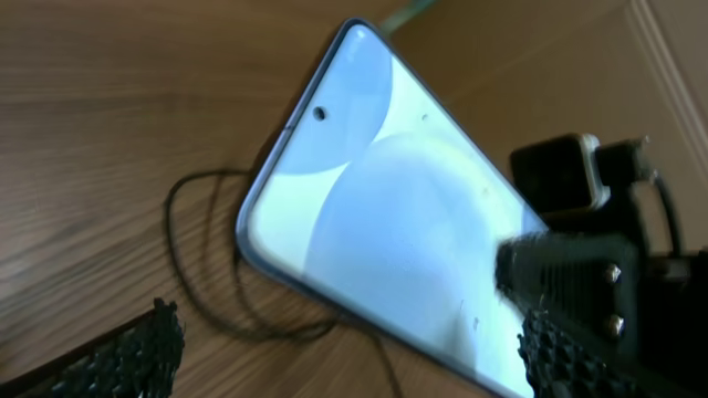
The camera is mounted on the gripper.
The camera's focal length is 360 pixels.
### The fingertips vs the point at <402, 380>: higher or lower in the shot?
higher

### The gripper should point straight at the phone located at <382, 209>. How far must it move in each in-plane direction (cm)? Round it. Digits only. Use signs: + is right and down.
(+1, -3)

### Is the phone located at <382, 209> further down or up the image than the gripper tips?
up

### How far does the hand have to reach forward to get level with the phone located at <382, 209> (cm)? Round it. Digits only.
1

